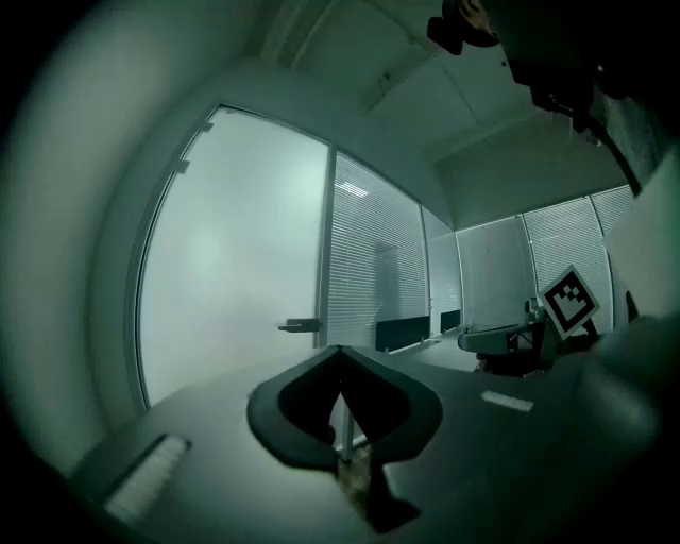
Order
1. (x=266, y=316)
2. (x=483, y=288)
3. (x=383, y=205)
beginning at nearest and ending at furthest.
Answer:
(x=266, y=316) → (x=383, y=205) → (x=483, y=288)

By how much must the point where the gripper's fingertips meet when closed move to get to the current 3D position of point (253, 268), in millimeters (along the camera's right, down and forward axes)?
(-418, -56, 586)

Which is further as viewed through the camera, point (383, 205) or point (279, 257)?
point (383, 205)

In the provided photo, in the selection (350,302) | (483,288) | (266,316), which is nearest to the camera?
(266,316)

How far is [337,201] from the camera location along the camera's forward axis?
3.377 feet

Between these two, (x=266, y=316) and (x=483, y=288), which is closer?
(x=266, y=316)

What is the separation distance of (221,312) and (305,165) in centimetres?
97.0

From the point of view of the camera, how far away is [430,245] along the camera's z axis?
68.09 inches

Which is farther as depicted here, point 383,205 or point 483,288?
point 483,288

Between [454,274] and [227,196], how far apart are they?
2680 millimetres

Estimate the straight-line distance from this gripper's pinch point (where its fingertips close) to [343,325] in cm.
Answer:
88.0

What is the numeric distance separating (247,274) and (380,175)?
1.39 m

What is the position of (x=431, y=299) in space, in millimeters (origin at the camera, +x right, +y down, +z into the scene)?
(973, 324, 1568)

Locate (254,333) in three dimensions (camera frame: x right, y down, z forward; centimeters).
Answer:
(-39.8, 29.6, 65.7)

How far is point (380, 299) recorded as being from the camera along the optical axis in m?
1.15

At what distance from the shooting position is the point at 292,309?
780 millimetres

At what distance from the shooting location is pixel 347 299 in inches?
38.72

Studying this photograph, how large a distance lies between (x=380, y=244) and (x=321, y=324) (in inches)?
29.63

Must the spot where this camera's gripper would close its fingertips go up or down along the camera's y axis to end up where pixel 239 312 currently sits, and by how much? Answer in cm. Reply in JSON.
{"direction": "down", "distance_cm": 14.4}

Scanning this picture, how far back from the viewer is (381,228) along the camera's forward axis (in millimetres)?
1262

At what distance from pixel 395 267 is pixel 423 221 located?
0.85 m

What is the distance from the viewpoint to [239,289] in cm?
64.9

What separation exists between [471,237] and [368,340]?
8.248ft

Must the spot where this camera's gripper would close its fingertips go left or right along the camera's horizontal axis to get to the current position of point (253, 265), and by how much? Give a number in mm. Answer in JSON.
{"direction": "left", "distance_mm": 419}

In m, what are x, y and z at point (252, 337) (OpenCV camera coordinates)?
(-0.406, 0.314, 0.648)

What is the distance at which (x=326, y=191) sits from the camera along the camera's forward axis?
0.98 meters

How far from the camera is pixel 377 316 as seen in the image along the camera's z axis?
43.77 inches
